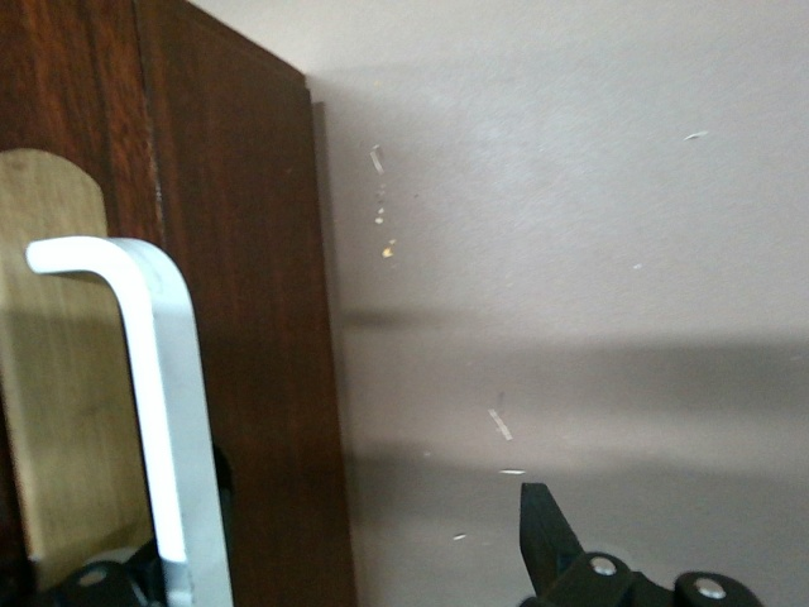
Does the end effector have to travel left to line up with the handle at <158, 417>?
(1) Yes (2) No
1

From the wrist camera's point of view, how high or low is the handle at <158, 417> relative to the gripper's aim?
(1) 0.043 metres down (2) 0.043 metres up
2

